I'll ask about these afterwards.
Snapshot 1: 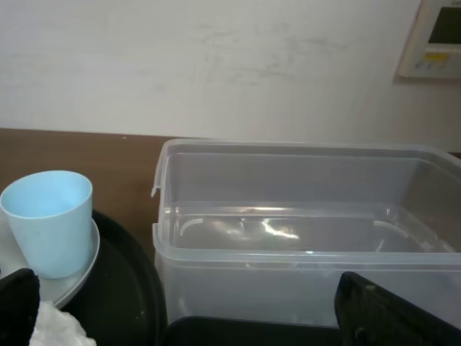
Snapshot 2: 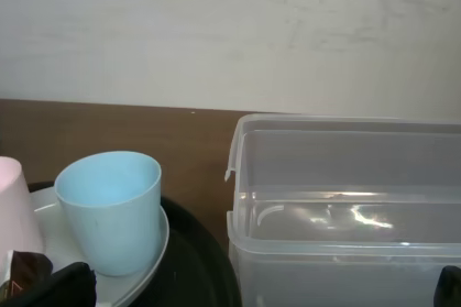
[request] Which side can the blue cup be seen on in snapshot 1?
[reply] left
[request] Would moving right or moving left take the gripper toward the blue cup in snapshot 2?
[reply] left
